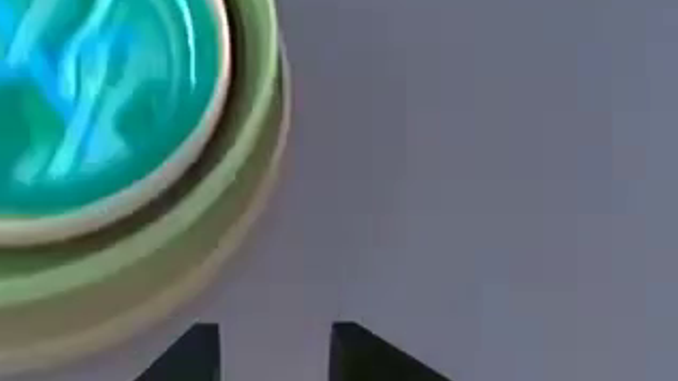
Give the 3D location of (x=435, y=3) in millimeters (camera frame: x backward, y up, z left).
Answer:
(-390, 99, -48)

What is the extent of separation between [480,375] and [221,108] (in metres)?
0.156

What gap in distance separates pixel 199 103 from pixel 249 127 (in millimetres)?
22

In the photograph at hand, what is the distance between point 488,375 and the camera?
1.000 ft

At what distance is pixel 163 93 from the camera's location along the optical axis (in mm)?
281

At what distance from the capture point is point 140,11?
296 millimetres

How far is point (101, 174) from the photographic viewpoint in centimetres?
25.8

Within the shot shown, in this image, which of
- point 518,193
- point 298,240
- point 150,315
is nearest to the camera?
point 150,315

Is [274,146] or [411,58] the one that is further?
[411,58]

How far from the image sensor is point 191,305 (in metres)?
0.275

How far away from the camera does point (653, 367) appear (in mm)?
332

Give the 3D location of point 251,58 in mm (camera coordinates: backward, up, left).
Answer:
(-301, 57, 39)

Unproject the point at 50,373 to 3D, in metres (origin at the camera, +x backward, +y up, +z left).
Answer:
(-0.247, -0.070, 0.110)

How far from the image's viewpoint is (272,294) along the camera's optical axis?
0.290 m

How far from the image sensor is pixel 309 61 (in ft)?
1.146

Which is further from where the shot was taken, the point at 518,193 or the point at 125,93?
the point at 518,193

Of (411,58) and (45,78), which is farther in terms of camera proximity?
(411,58)

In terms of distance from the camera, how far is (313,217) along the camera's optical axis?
1.025ft

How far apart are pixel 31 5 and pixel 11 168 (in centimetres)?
8.0

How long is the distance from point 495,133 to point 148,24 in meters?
0.177

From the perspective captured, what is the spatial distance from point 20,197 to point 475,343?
0.199m

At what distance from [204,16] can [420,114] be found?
0.118 m

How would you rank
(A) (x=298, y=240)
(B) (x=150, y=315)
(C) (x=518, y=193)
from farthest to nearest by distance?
1. (C) (x=518, y=193)
2. (A) (x=298, y=240)
3. (B) (x=150, y=315)
